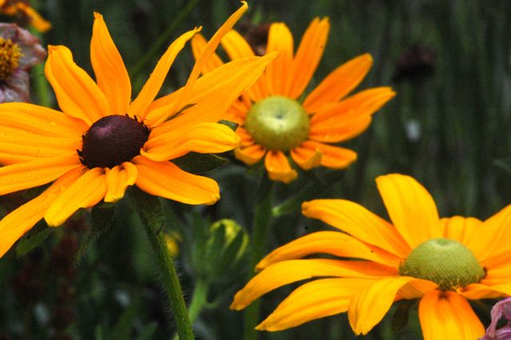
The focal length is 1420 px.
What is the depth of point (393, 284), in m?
0.355
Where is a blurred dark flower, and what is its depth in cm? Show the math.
Pixel: (415, 64)
Endpoints: (394, 77), (433, 52)
Apparent span = sqrt((433 - 394)^2 + (77 - 52)^2) = 46 px
Real span: about 2.0 cm
Distance = focal length * real span / apparent span = 1420 * 2.0 / 46 = 61.7 cm
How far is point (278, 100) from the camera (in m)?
0.466
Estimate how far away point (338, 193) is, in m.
0.555
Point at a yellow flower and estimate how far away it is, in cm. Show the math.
Pixel: (292, 116)
Endpoints: (196, 36), (356, 154)
Apparent span = sqrt((356 - 196)^2 + (154 - 36)^2) = 199 px
Real span: about 6.5 cm
Distance = focal length * real span / apparent span = 1420 * 6.5 / 199 = 46.4 cm
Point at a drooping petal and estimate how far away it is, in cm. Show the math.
Pixel: (303, 273)
Endpoints: (235, 295), (394, 270)
Apparent span = sqrt((394 - 235)^2 + (295 - 270)^2) = 161 px
Real span: about 4.2 cm
Distance = focal length * real span / apparent span = 1420 * 4.2 / 161 = 37.0 cm
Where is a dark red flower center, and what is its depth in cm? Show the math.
Pixel: (112, 141)
Endpoints: (80, 156), (146, 126)
Apparent span = sqrt((146 - 80)^2 + (156 - 126)^2) = 72 px
Real span: about 1.8 cm
Distance = focal length * real span / apparent span = 1420 * 1.8 / 72 = 35.5 cm
